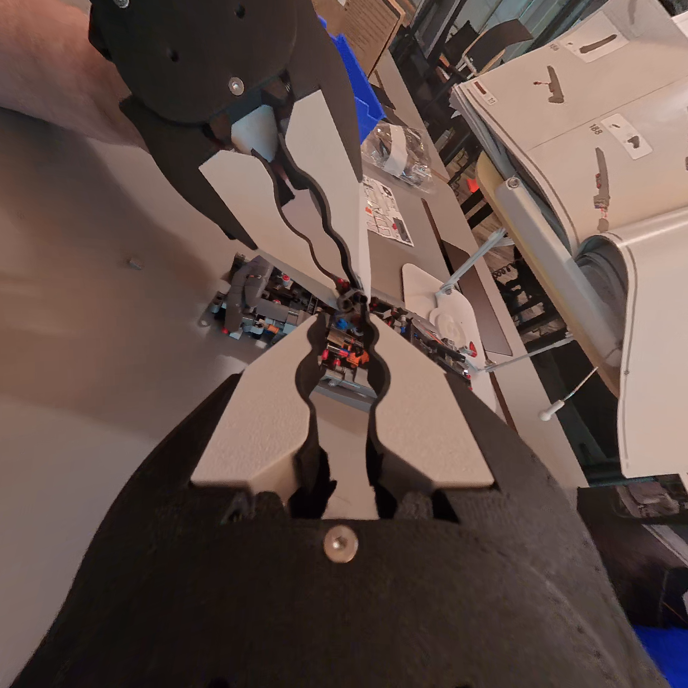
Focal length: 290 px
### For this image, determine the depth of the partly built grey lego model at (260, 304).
228 millimeters

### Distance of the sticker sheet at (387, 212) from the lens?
514 millimeters

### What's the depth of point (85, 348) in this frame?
188 millimeters

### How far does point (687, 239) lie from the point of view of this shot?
230 millimeters

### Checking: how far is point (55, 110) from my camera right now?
202 millimeters

